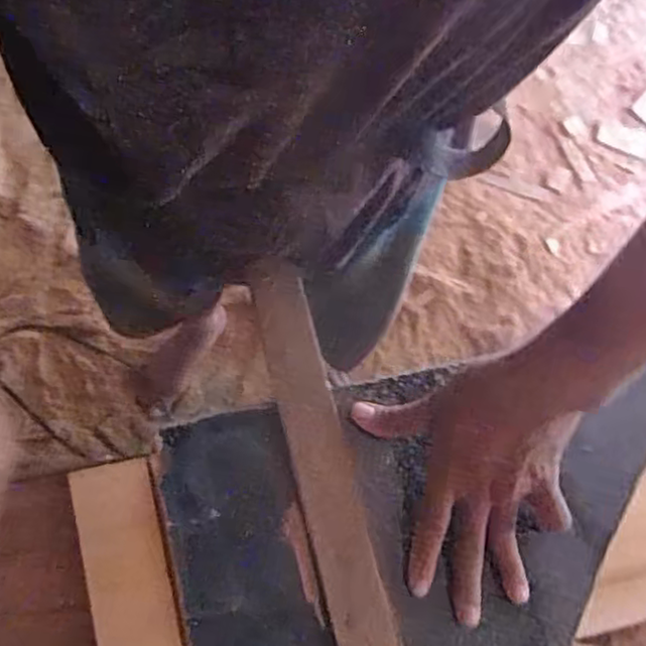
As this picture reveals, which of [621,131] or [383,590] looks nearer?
[383,590]

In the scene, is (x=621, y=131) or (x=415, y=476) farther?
(x=621, y=131)

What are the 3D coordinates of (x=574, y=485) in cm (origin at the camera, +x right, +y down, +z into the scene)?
(18.0, 12.1, 51.7)

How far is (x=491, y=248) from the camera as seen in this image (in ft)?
4.645

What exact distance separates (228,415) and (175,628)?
0.486 ft

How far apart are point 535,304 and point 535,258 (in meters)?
0.099

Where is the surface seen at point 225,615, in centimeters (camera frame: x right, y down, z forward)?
(-6.6, 19.8, 43.6)

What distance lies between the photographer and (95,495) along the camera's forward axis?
1.460 feet

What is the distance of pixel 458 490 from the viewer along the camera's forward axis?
0.466 metres

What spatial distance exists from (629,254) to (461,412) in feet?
0.448

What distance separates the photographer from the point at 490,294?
1390mm

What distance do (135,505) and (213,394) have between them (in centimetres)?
9.5

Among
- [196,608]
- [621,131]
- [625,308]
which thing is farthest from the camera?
[621,131]

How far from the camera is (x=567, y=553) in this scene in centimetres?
50.0

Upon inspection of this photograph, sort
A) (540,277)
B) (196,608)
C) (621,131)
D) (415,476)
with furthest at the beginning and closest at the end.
(621,131), (540,277), (415,476), (196,608)

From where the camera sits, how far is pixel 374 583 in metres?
0.459

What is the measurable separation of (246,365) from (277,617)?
6.89 inches

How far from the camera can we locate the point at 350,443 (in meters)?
0.490

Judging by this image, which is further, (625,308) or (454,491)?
(454,491)

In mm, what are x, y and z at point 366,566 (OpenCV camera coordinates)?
(28, 170, 463)

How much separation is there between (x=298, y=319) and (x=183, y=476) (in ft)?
0.463

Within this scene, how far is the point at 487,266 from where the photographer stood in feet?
4.610

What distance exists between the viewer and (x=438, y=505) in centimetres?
47.3
